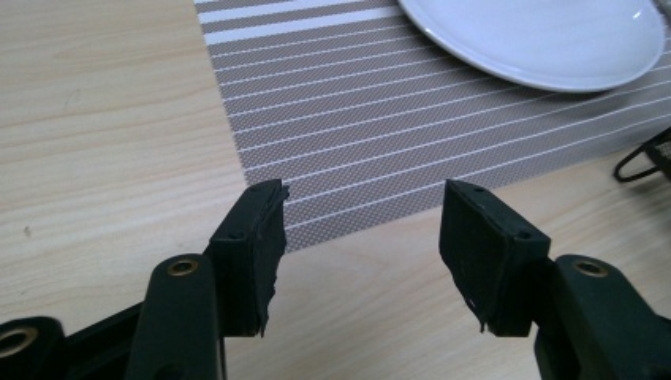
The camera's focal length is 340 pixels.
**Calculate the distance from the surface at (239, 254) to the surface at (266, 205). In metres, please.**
0.019 m

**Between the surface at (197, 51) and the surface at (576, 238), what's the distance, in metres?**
0.248 m

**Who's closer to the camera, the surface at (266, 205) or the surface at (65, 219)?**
the surface at (266, 205)

